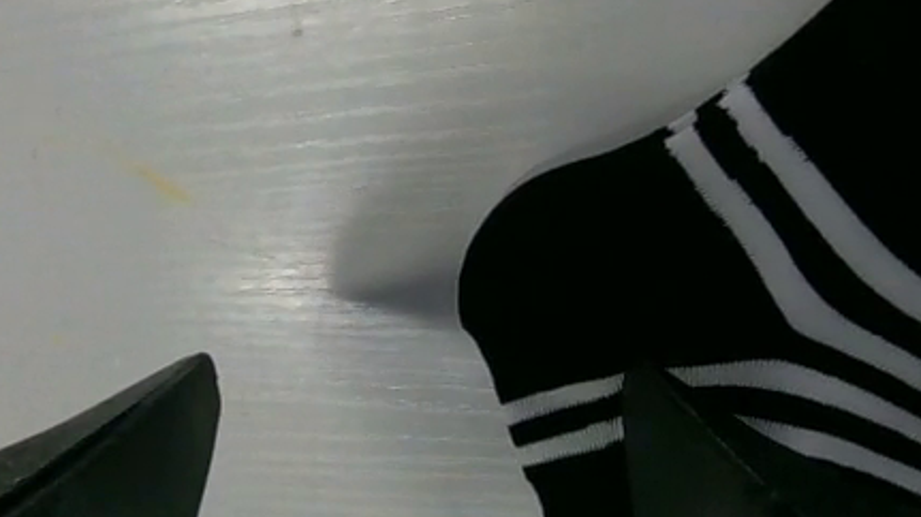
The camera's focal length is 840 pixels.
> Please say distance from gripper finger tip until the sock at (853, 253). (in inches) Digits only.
2.9
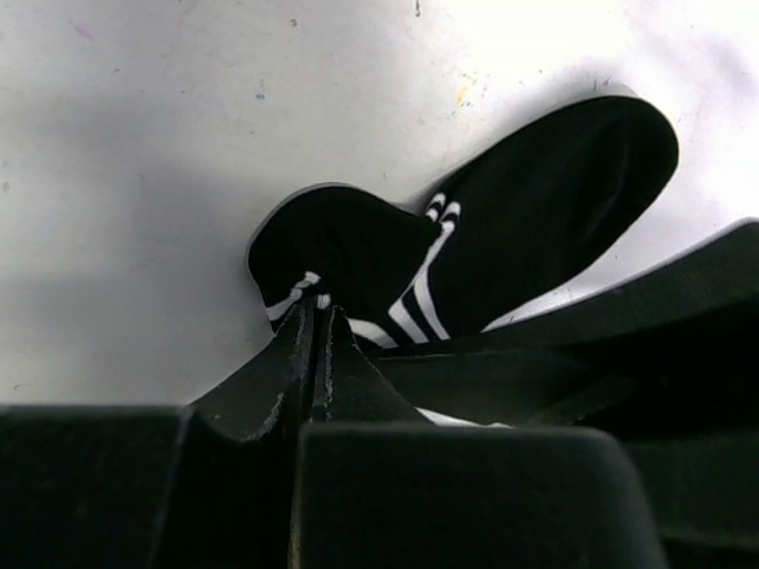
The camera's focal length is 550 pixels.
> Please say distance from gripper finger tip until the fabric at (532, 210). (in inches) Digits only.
3.6
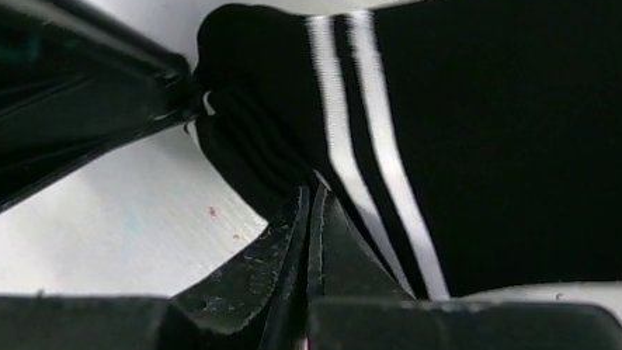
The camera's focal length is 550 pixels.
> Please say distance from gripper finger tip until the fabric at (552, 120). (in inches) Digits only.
2.5
